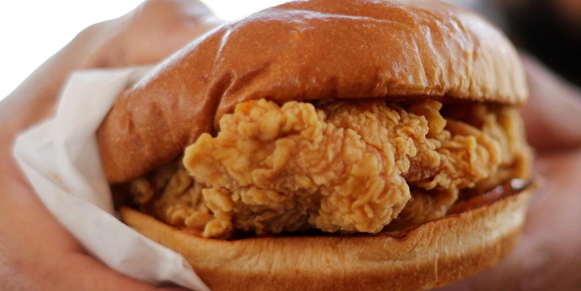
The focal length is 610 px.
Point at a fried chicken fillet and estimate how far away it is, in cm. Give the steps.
Pixel: (335, 166)
Edge pixels: (132, 192), (525, 142)
Size in the image = √((525 − 132)² + (192 − 142)²) = 396 px
Real size ≈ 10.8 cm
Distance from the camera = focal length × real size ÷ size in the image = 610 × 10.8 ÷ 396 = 16.6 cm
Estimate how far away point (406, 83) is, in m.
0.17
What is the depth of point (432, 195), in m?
0.19
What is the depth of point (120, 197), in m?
0.21
